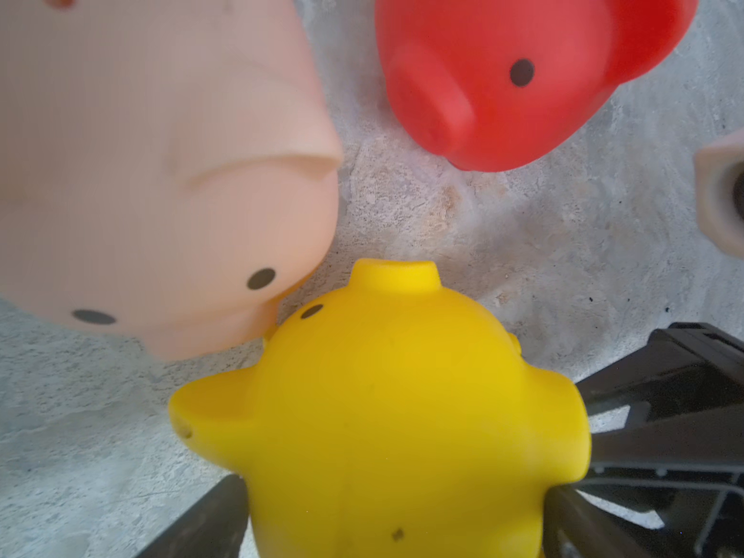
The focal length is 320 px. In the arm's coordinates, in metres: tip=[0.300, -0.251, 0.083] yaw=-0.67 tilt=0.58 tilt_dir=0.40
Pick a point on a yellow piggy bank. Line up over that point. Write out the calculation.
Yellow piggy bank: at (394, 433)
Going straight down, the gripper lands at: (392, 483)
Error right in the image ≈ -0.004 m
Error up in the image ≈ 0.020 m
Image right, in the arm's axes = (cos(yaw), sin(yaw)) = (cos(-0.67), sin(-0.67)) = (0.784, -0.621)
Image up, in the arm's axes = (-sin(yaw), cos(yaw)) = (0.621, 0.784)
Move = error right * image right + error up * image up = -0.004 * (0.784, -0.621) + 0.020 * (0.621, 0.784) = (0.009, 0.018) m
New position = tip + move = (0.300, -0.251) + (0.009, 0.018) = (0.309, -0.233) m
Distance to move = sqrt(0.009^2 + 0.018^2) = 0.02012 m
Already lined up (within 0.02 m)? 0.02012 >= 0.02, so no
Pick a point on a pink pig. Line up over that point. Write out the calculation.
Pink pig: at (145, 148)
Going straight down, the gripper lands at: (392, 483)
Error right in the image ≈ -0.055 m
Error up in the image ≈ 0.078 m
Image right, in the arm's axes = (cos(yaw), sin(yaw)) = (cos(-0.67), sin(-0.67)) = (0.784, -0.621)
Image up, in the arm's axes = (-sin(yaw), cos(yaw)) = (0.621, 0.784)
Move = error right * image right + error up * image up = -0.055 * (0.784, -0.621) + 0.078 * (0.621, 0.784) = (0.005, 0.095) m
New position = tip + move = (0.300, -0.251) + (0.005, 0.095) = (0.305, -0.156) m
Distance to move = sqrt(0.005^2 + 0.095^2) = 0.095 m
Already lined up (within 0.02 m)? 0.095 >= 0.02, so no
